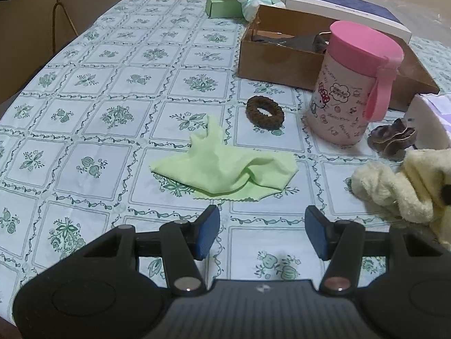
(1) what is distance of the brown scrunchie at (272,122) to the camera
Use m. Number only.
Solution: 0.312
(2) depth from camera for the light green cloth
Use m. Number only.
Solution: 0.245
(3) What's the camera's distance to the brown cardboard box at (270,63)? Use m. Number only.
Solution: 0.364
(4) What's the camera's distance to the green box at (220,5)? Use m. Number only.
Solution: 0.550
